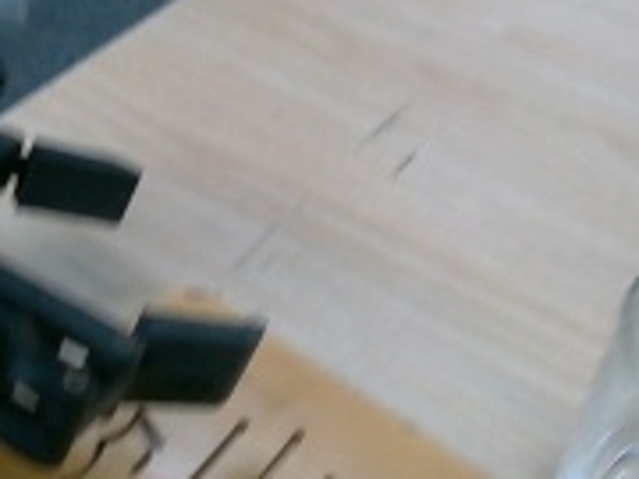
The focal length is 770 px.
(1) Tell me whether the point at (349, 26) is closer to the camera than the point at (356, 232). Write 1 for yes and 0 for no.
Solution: 0
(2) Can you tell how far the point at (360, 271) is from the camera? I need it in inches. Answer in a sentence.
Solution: The picture puts the point at (360, 271) at a depth of 11.6 inches.
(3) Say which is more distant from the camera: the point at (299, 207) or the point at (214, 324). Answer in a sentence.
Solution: Of the point at (299, 207) and the point at (214, 324), the one farther from the camera is the point at (299, 207).
